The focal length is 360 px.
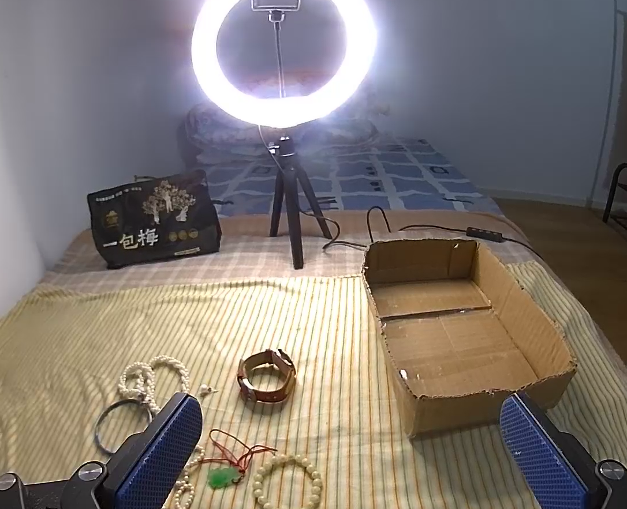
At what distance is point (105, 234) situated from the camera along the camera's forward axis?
22.23 inches

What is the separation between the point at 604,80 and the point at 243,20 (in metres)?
2.065

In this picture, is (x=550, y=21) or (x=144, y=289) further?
(x=550, y=21)

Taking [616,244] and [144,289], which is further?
[616,244]

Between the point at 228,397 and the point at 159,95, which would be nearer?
the point at 228,397

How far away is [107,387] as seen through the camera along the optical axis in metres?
0.339

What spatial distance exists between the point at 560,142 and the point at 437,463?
2.017m

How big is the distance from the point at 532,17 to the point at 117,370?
2.139 m

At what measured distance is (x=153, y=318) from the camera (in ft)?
1.482

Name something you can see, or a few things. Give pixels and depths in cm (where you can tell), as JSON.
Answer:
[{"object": "pale bead bracelet", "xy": [288, 487]}, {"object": "white pearl necklace", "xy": [146, 373]}, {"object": "empty cardboard box", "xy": [457, 336], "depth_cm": 37.3}, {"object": "brown leather watch", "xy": [267, 376], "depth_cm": 35.2}, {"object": "dark bangle", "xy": [108, 425]}, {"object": "small earring", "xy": [207, 389], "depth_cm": 33.3}]

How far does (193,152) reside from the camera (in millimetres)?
1275

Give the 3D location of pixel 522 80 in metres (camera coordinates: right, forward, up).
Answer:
(1.046, 1.463, 0.951)

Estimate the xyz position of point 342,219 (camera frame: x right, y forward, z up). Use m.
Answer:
(0.057, 0.699, 0.070)

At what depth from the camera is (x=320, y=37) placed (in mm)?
440

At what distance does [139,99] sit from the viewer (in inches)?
37.55

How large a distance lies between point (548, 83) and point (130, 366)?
6.869 ft

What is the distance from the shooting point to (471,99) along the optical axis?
156.2cm

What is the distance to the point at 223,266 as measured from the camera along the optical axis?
570 millimetres
